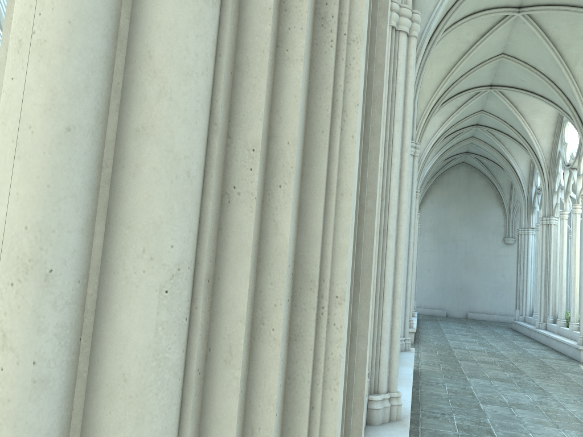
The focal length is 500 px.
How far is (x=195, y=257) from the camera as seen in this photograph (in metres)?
0.68

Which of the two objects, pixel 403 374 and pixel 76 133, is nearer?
pixel 76 133

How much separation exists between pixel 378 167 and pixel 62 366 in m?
0.82

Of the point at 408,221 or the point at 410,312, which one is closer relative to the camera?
the point at 408,221

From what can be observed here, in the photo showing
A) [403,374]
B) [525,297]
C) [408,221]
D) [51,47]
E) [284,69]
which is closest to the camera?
[51,47]

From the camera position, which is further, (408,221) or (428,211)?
(428,211)

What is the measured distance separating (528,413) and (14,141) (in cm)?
720

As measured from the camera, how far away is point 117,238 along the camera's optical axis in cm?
63

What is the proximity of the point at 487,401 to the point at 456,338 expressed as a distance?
333 inches

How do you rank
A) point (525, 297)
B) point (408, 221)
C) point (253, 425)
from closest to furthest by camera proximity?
point (253, 425)
point (408, 221)
point (525, 297)

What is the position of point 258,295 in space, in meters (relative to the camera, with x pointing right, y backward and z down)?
(-0.05, -0.72, 0.11)

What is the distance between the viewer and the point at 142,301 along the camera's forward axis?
0.63 metres

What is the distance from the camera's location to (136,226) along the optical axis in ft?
2.08

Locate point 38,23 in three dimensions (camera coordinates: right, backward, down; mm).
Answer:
(-300, -598, -232)

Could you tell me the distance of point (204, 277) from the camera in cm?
68

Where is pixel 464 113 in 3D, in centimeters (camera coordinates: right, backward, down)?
(600, -1749, -364)

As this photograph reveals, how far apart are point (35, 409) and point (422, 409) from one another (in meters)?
6.33

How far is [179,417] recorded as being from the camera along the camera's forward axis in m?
0.66

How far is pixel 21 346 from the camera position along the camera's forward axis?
0.56 m

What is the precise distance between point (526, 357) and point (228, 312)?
12.9 m

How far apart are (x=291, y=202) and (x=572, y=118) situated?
47.2 feet

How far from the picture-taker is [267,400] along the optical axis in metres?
0.70

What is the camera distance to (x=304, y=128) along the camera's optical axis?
77 cm
